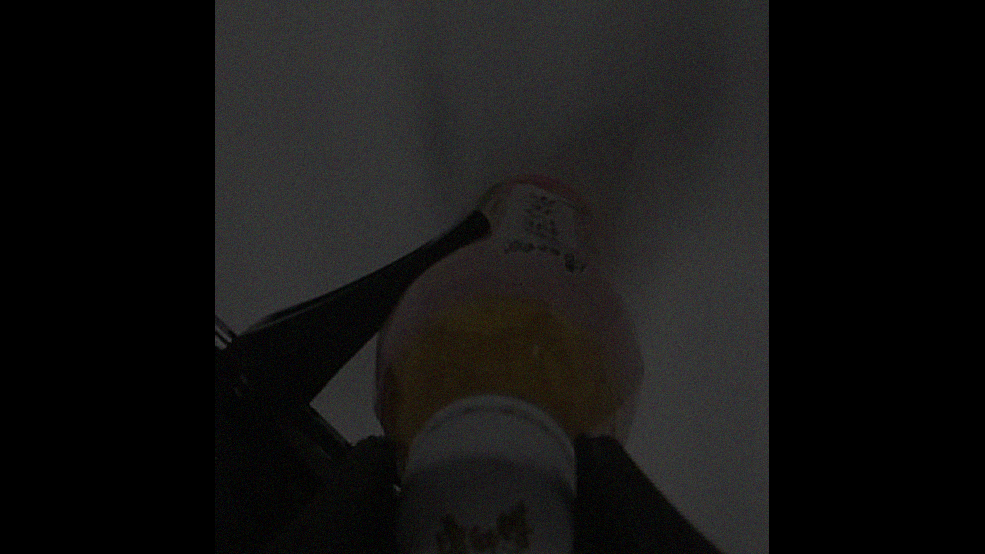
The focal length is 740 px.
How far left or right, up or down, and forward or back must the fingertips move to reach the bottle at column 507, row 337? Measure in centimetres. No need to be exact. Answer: right: 0 centimeters, up: 2 centimeters, forward: 2 centimeters
